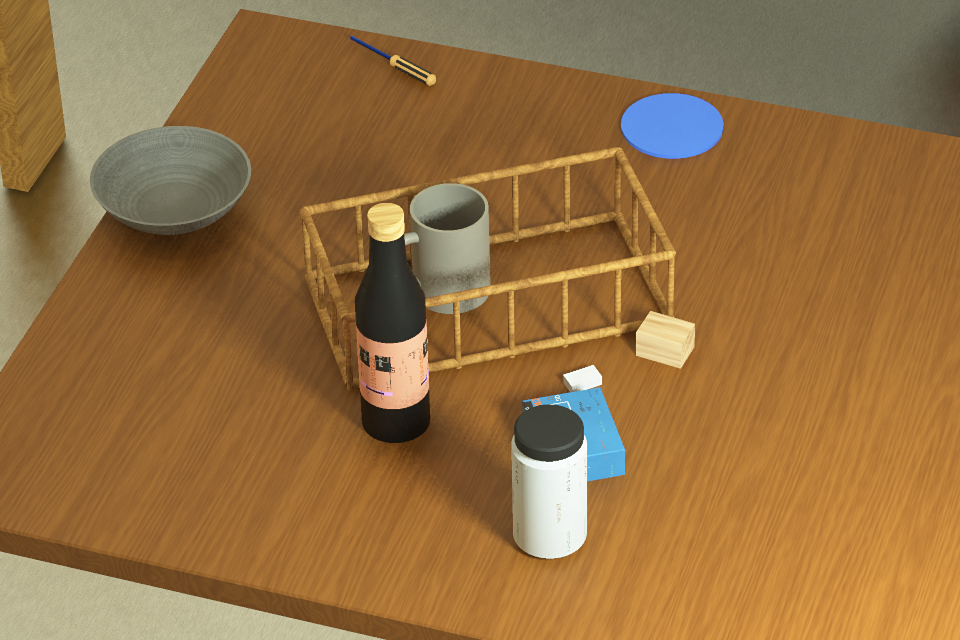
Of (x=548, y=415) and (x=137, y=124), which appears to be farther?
(x=137, y=124)

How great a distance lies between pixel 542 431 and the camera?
8.591ft

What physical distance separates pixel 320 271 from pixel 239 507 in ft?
0.851

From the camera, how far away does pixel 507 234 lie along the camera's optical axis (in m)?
2.996

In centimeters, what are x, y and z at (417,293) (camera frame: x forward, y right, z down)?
(271.5, -5.3, -2.2)

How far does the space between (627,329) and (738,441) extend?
0.553ft

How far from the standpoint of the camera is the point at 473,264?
2.897 m

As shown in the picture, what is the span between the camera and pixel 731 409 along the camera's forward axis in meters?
2.822

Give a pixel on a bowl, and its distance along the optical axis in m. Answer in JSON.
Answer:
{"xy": [170, 179], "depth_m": 3.077}

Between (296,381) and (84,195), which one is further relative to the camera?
(84,195)

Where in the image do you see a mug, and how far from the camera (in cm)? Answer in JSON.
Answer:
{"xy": [450, 242], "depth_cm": 287.2}

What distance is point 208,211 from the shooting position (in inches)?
119.66

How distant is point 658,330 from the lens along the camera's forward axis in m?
2.861

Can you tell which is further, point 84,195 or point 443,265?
point 84,195

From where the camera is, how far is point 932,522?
2710mm

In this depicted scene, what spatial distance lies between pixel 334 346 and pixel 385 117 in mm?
351

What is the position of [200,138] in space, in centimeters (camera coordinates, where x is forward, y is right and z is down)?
(307.8, -26.7, -17.3)

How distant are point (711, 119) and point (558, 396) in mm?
455

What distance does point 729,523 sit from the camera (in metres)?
2.714
